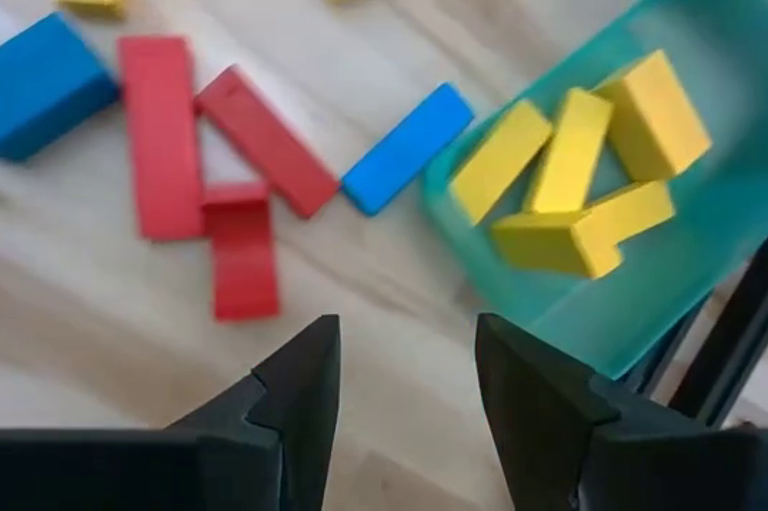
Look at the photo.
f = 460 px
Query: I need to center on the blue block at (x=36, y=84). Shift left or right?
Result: left
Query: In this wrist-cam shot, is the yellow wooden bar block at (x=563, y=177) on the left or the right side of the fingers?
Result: right
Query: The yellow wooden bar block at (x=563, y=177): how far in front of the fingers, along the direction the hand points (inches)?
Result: 5.6
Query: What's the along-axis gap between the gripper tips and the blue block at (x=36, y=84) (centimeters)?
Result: 9.9
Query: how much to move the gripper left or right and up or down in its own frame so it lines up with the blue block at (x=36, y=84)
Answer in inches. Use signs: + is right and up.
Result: (-5.6, 2.2)
